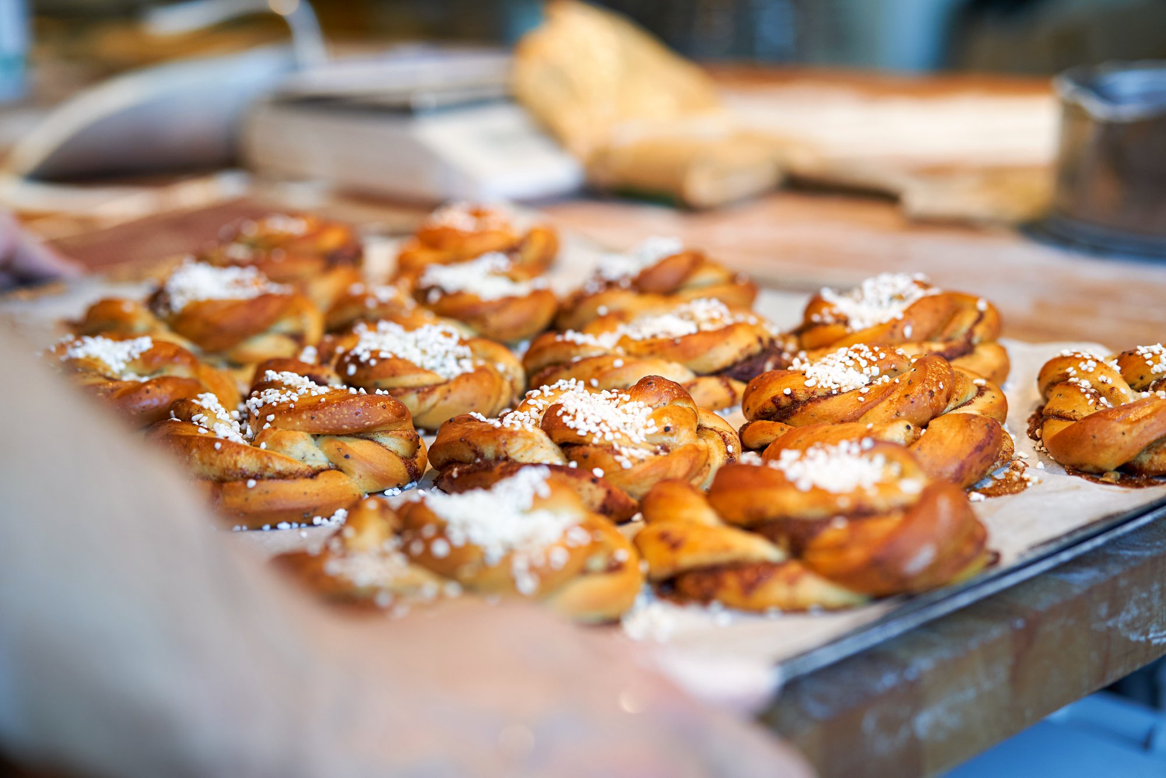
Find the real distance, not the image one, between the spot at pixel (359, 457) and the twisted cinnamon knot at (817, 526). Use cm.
16.7 cm

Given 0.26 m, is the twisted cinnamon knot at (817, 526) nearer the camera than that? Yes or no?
no

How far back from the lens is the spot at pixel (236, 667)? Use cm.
35.3 cm

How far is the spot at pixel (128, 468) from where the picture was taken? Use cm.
36.0 cm

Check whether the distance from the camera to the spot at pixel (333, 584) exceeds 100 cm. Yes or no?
no

